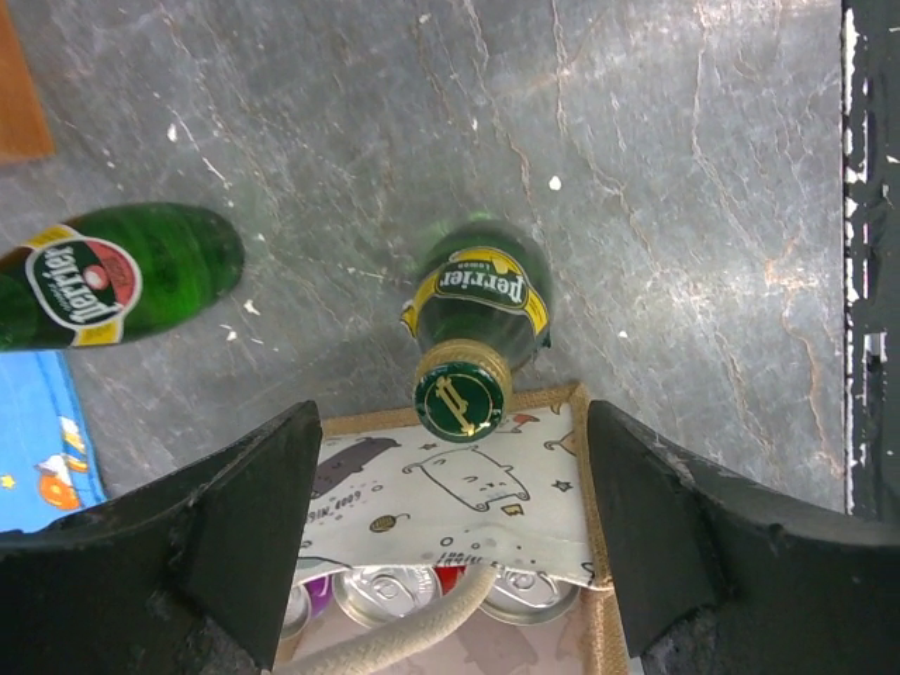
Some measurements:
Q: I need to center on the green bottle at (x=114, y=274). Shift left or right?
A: Left.
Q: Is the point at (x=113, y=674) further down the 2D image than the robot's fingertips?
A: Yes.
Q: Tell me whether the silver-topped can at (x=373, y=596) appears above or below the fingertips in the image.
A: Below.
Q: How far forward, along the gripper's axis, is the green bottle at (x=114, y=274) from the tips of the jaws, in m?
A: 0.090 m.
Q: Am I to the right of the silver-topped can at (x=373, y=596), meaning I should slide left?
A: Yes.
